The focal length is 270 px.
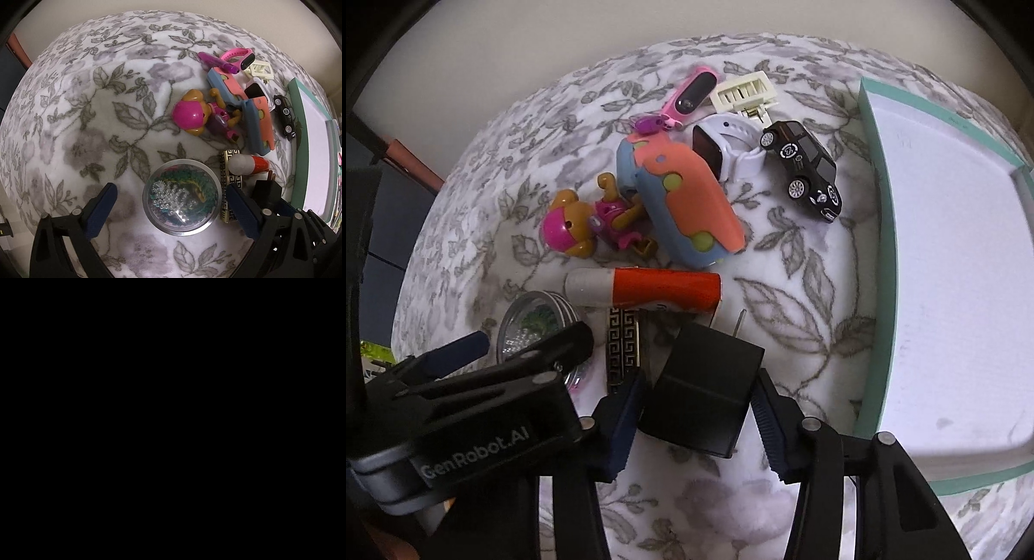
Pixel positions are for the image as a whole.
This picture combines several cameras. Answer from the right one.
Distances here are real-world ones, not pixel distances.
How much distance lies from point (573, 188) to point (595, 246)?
0.264ft

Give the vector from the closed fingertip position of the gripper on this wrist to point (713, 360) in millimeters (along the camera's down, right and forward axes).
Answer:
(-13, 7, -19)

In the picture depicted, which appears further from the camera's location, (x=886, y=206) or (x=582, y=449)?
(x=886, y=206)

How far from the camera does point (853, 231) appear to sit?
0.437 feet

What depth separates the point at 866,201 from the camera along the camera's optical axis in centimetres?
13.5

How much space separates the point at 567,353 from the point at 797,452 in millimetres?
93

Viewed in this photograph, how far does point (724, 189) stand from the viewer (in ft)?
0.53

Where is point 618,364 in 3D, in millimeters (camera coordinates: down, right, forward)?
(31, -40, 132)

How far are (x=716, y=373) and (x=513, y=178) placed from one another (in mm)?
335

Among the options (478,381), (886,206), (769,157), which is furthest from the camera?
(769,157)

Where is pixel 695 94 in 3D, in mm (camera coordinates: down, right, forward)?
(-158, 0, 155)

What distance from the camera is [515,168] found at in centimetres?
25.7

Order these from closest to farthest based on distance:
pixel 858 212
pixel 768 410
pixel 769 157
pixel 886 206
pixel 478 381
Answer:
pixel 478 381 < pixel 768 410 < pixel 886 206 < pixel 858 212 < pixel 769 157

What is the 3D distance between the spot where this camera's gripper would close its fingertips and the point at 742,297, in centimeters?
4.8

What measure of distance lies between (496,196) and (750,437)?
36.5 cm

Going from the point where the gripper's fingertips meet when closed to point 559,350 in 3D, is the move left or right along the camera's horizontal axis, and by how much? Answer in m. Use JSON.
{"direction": "left", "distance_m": 0.057}

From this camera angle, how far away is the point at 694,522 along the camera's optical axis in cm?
11.1

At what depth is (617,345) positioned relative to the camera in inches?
5.31

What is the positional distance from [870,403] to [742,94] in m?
0.22

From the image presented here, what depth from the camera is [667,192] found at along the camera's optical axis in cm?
13.0

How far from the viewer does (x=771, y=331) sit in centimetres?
13.2

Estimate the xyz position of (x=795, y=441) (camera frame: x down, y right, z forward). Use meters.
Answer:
(0.043, 0.031, 0.070)

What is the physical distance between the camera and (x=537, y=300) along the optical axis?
0.461 ft

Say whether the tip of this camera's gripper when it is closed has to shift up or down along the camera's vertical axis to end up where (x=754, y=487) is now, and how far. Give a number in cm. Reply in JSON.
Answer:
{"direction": "down", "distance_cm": 5.8}

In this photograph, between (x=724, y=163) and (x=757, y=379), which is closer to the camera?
(x=757, y=379)

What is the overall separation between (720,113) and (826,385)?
0.19 m
